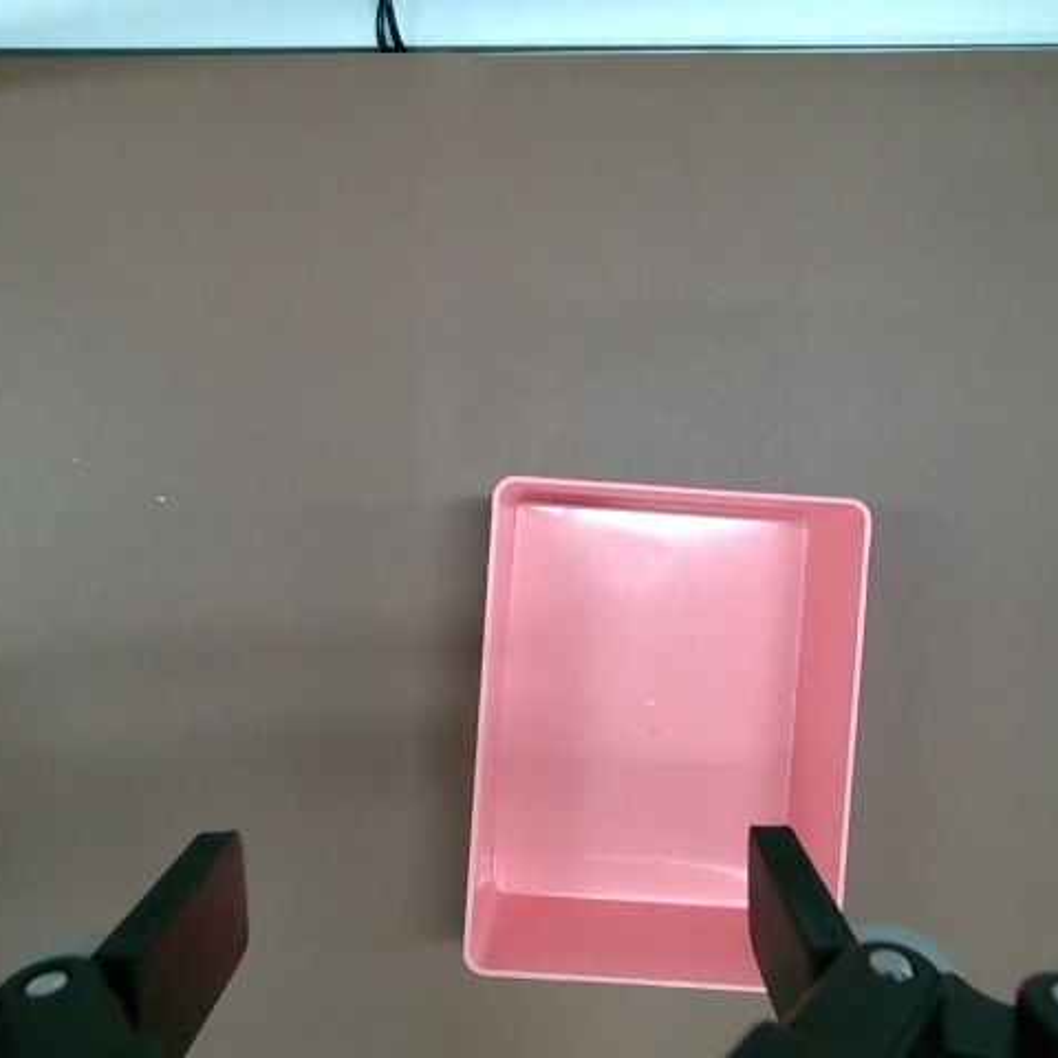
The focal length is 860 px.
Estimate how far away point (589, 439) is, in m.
0.636
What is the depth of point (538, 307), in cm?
63.4
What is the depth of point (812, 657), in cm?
62.0
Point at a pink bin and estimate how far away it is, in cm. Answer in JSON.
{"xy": [673, 629], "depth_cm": 63.9}
